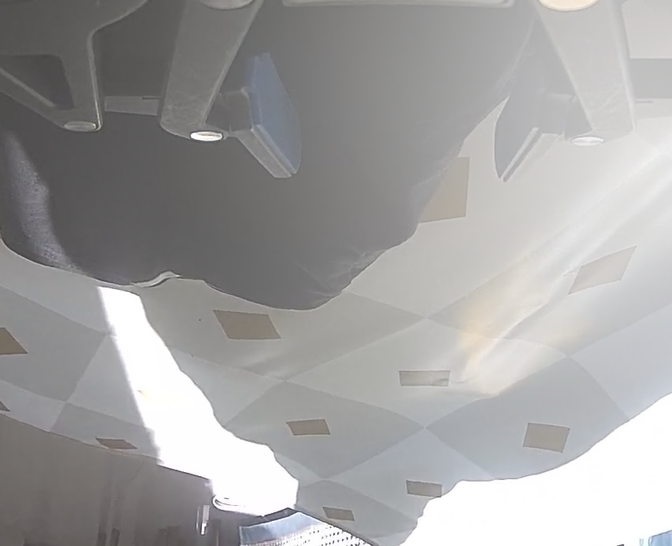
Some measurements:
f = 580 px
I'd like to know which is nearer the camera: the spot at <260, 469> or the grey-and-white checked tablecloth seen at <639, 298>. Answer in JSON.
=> {"result": "grey-and-white checked tablecloth seen at <639, 298>"}
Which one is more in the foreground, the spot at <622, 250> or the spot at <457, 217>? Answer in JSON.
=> {"result": "spot at <457, 217>"}
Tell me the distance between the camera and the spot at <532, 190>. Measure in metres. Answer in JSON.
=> {"result_m": 0.281}
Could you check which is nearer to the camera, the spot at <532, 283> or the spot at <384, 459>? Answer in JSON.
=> {"result": "spot at <532, 283>"}
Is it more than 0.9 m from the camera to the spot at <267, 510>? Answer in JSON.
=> {"result": true}
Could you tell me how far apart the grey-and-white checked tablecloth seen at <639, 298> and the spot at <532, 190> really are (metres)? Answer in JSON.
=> {"result_m": 0.187}
